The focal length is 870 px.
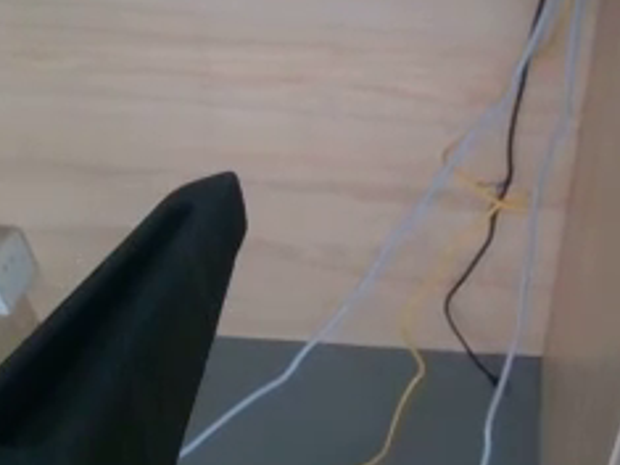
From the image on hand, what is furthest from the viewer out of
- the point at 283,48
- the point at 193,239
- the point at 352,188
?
the point at 352,188

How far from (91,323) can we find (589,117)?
0.810 meters

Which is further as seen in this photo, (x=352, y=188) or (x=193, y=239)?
(x=352, y=188)

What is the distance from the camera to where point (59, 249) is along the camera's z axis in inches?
52.76

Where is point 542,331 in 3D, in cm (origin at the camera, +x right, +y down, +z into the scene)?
(33.2, 14.3, 123.7)

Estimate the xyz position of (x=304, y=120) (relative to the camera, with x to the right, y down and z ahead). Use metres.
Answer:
(-0.001, -0.129, 1.061)

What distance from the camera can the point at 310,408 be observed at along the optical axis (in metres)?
1.301

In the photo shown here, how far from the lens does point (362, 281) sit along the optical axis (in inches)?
49.30

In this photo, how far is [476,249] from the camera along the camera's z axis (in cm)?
115.3

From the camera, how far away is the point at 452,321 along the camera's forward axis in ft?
4.149

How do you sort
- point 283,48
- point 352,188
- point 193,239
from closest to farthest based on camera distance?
point 193,239 < point 283,48 < point 352,188

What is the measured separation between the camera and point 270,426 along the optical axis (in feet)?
4.248

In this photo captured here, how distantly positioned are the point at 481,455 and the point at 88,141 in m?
0.646

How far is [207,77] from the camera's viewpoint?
104.7 centimetres

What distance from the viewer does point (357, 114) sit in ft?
3.394

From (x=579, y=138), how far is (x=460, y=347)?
45.1 centimetres

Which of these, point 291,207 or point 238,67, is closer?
point 238,67

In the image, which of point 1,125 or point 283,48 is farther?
point 1,125

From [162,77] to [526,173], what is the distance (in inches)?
16.79

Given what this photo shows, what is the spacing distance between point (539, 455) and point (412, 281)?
29.4 centimetres

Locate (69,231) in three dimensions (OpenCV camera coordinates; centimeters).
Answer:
(-30.9, -0.1, 130.4)

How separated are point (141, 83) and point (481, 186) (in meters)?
0.407

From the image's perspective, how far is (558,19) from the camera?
87.0 centimetres
